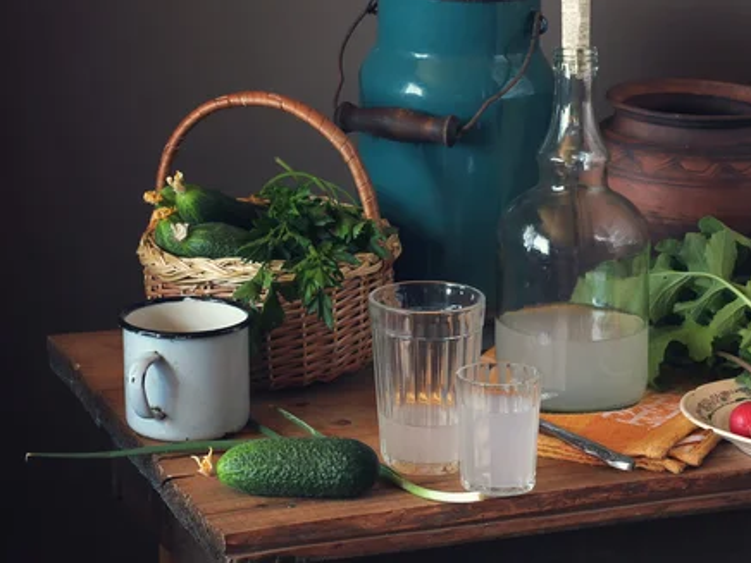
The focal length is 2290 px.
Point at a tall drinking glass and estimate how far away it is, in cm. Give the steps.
Location: (422, 369)
Edges: (414, 474), (429, 281)
Apparent size = sqrt((429 - 414)^2 + (474 - 281)^2) = 194 px
Physical size: about 14.9 cm
Distance from the camera = focal length * physical size / apparent size = 2290 * 14.9 / 194 = 175.9 cm
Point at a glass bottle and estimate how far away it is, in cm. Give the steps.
Location: (574, 262)
Edges: (567, 49), (581, 410)
Apparent size = sqrt((581 - 567)^2 + (410 - 49)^2) = 361 px
Physical size: about 29.6 cm
Distance from the camera = focal length * physical size / apparent size = 2290 * 29.6 / 361 = 187.8 cm
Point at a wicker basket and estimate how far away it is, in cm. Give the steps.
Location: (226, 274)
Edges: (202, 105), (333, 377)
Apparent size = sqrt((333 - 202)^2 + (377 - 105)^2) = 302 px
Physical size: about 24.9 cm
Distance from the camera = focal length * physical size / apparent size = 2290 * 24.9 / 302 = 188.8 cm
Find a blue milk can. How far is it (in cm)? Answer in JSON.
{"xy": [450, 111], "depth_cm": 201.5}
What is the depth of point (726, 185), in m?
2.03
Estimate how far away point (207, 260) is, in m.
1.86
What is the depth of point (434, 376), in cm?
176.6
